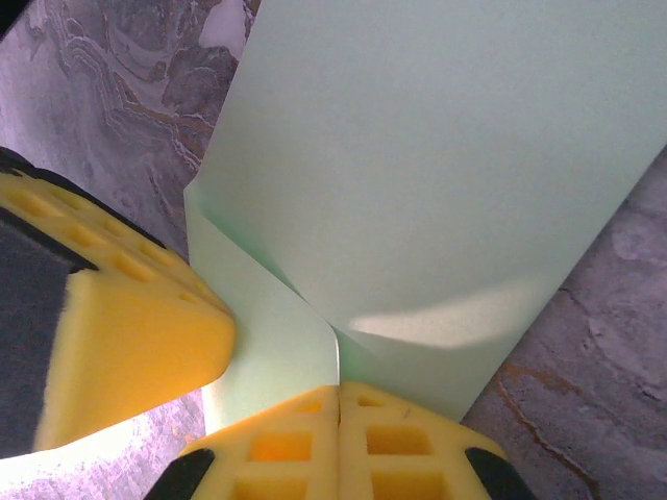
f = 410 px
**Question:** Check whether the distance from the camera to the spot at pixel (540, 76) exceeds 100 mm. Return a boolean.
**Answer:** False

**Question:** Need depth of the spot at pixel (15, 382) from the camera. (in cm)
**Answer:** I'd estimate 7.1 cm.

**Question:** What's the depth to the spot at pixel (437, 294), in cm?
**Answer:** Around 8.4 cm.

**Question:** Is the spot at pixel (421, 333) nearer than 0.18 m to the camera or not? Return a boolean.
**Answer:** True

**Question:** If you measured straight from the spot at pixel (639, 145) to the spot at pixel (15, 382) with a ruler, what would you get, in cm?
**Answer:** Somewhere around 11.4 cm.

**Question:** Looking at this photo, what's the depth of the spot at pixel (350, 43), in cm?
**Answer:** 9.4 cm or so.

